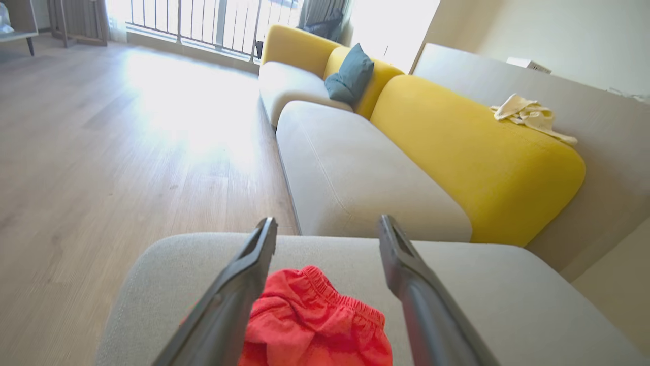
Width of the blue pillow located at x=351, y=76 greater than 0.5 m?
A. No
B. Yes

A. No

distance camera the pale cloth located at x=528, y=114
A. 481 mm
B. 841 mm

B. 841 mm

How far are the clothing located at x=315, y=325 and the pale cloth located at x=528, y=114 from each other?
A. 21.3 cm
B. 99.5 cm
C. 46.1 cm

B. 99.5 cm

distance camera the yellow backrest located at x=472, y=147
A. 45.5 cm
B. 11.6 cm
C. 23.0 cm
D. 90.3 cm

D. 90.3 cm

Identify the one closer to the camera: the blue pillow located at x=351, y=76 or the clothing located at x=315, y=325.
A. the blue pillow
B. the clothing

B. the clothing

